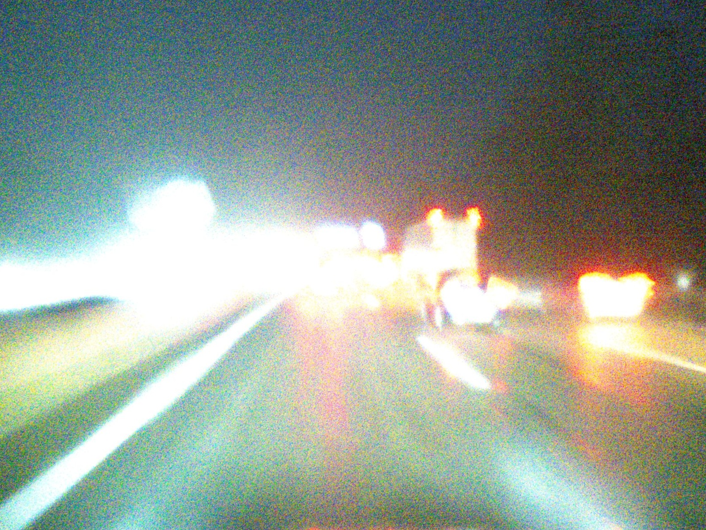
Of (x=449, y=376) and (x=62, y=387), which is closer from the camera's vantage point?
(x=62, y=387)

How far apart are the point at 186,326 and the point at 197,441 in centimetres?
914

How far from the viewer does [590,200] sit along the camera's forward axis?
167ft

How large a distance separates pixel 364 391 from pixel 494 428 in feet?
7.64

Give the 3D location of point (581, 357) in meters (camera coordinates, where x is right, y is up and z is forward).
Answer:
(3.84, -1.48, 12.24)

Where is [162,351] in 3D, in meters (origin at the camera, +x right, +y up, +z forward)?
(-3.23, -1.39, 12.25)

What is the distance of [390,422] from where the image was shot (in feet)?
23.5

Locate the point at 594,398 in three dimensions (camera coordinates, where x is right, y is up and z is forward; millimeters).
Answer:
(2868, -1508, 8670)

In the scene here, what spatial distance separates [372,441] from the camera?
6.46 m

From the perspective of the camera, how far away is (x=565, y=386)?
30.6 feet

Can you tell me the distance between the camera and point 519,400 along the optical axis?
847cm

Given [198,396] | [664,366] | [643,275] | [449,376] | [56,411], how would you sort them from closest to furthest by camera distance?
[56,411] → [198,396] → [449,376] → [664,366] → [643,275]

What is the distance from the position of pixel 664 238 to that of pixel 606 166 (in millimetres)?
6321

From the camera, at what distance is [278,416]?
733cm

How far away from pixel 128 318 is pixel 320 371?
120 inches

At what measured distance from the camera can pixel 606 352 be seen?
12.9 meters

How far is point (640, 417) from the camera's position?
297 inches

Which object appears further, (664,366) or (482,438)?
(664,366)

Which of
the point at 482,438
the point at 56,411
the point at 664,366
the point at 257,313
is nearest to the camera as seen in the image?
the point at 482,438

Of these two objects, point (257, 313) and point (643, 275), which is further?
point (257, 313)

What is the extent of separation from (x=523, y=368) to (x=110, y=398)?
5.89m

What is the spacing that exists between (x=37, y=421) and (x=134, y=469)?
1.93m

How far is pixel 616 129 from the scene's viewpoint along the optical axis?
51660mm
